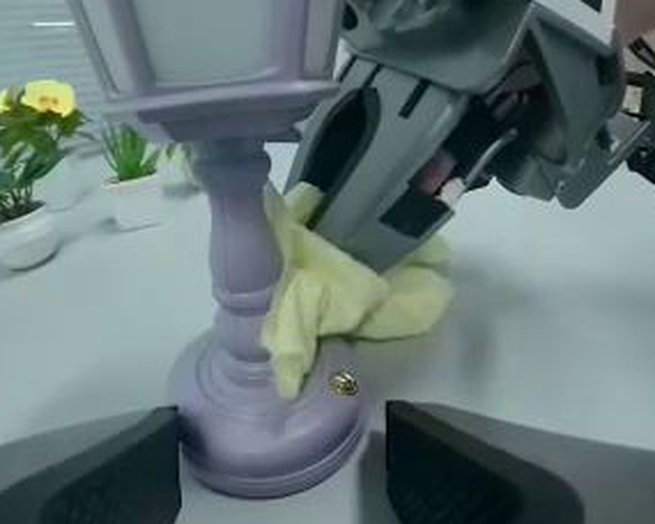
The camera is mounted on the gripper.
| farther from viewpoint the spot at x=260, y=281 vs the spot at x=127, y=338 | the spot at x=127, y=338 |
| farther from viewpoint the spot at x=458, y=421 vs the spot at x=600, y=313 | the spot at x=600, y=313 |
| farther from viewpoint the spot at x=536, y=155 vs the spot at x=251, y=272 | the spot at x=536, y=155 |
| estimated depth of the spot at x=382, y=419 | 124 mm |
